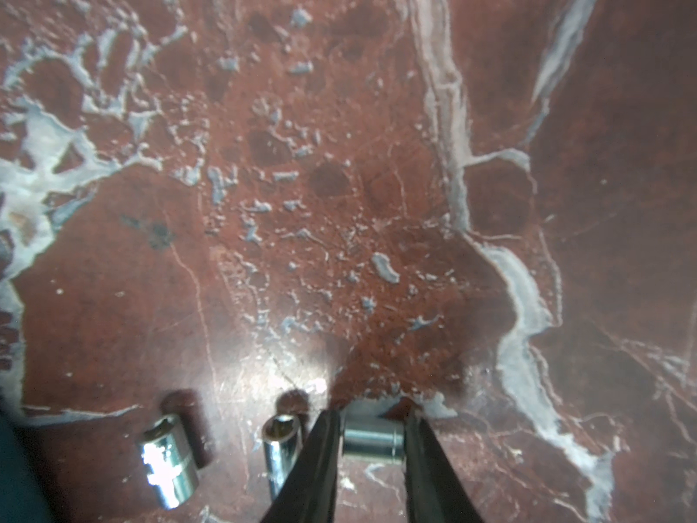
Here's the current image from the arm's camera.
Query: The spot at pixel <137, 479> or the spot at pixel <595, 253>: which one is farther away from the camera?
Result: The spot at pixel <137, 479>
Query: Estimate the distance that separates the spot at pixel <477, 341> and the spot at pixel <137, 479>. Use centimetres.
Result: Around 13.5 cm
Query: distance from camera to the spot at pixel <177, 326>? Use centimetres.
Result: Around 9.9 cm
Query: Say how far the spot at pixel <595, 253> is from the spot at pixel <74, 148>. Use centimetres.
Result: Around 14.9 cm
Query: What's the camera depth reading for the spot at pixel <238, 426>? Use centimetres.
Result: Around 10.6 cm
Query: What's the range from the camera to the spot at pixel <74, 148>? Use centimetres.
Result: Around 8.9 cm
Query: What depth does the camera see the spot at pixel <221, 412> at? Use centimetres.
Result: Around 10.6 cm
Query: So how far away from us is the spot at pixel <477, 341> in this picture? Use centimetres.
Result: Around 8.7 cm
